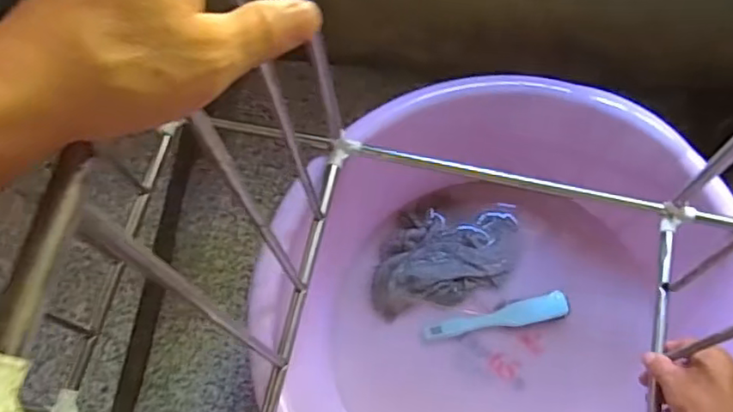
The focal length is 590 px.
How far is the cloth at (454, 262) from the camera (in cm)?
85.0
